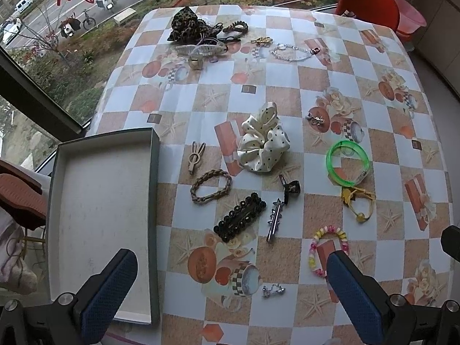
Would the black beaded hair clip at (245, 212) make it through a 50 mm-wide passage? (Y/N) Y
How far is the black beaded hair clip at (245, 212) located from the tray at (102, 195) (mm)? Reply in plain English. Approximately 237 mm.
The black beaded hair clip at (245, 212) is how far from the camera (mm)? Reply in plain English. About 319 mm.
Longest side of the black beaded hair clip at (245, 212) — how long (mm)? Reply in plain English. Probably 79 mm.
